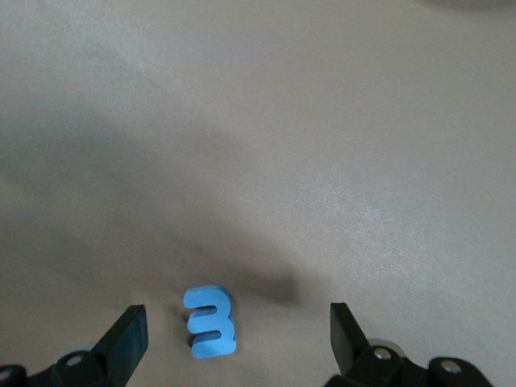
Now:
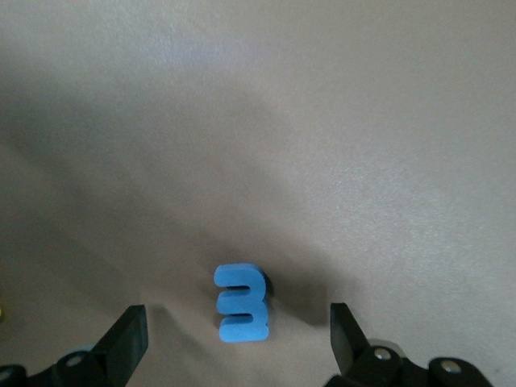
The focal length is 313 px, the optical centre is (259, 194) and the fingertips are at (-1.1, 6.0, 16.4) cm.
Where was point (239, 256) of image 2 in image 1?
[205, 277]
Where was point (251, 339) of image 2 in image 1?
[221, 353]
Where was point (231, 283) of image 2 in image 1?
[200, 304]
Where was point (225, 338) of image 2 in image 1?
[197, 355]
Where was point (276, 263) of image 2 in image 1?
[242, 276]
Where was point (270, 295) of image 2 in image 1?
[235, 311]
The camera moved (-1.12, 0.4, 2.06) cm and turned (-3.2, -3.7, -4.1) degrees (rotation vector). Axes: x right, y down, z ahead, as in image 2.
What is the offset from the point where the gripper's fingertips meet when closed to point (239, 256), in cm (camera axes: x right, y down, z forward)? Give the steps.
Same point in image 1: (205, 277)
Lens distortion: small
Without the rotation = (205, 277) rotated by (3.2, 3.7, 4.1) degrees = (221, 255)
Disparity in x = 221 - 239 = -18 px
Pixels from centre = 221 - 259 = -38 px
Depth = (focal length · move right - pixels from centre · move ahead) / disparity = (313 · (-1.12) - (-38) · 2.06) / (-18) = (-350.56 - (-78.28)) / (-18) = -272.28 / (-18) = 15.1 cm
Right of the camera = (x - centre x) · depth / focal length = (239 - 259) · 15.1 / 313 = -1.0 cm
Down from the camera = (y - centre y) · depth / focal length = (256 - 194) · 15.1 / 313 = 3.0 cm
From the fingertips = (right, down, depth) - fingertips = (-1.0, 3.0, 15.1) - (-1.1, 6.0, 16.4) = (0.1, -3.0, -1.3) cm
Between the fingers? no
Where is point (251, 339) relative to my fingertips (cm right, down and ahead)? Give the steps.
Same point in image 1: (221, 353)
Lens distortion: small
Without the rotation = (221, 353) rotated by (3.2, 3.7, 4.1) degrees = (232, 328)
Disparity in x = 232 - 251 = -19 px
Pixels from centre = 232 - 259 = -27 px
Depth = (focal length · move right - pixels from centre · move ahead) / disparity = (313 · (-1.12) - (-27) · 2.06) / (-19) = (-350.56 - (-55.62)) / (-19) = -294.94 / (-19) = 15.5 cm
Right of the camera = (x - centre x) · depth / focal length = (251 - 259) · 15.5 / 313 = -0.4 cm
Down from the camera = (y - centre y) · depth / focal length = (339 - 194) · 15.5 / 313 = 7.2 cm
From the fingertips = (right, down, depth) - fingertips = (-0.4, 7.2, 15.5) - (-1.1, 6.0, 16.4) = (0.7, 1.2, -0.9) cm
Between the fingers? maybe
